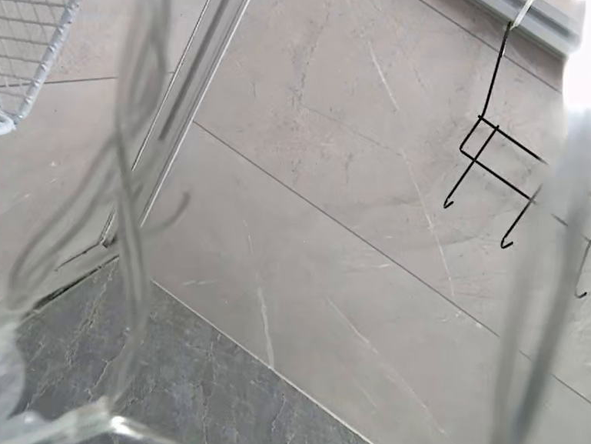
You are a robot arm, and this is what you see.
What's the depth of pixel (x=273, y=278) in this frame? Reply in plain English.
In camera coordinates, pixel (x=273, y=278) has a depth of 69.1 cm.

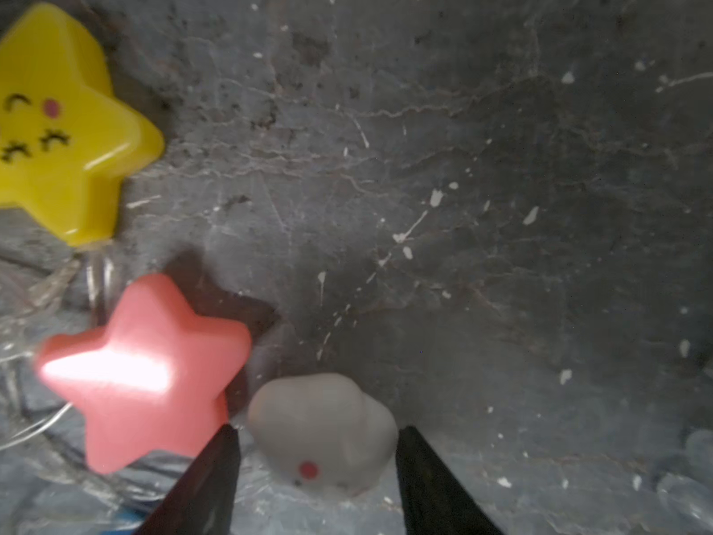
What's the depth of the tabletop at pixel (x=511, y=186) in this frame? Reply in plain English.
In camera coordinates, the tabletop at pixel (x=511, y=186) has a depth of 11.5 cm.

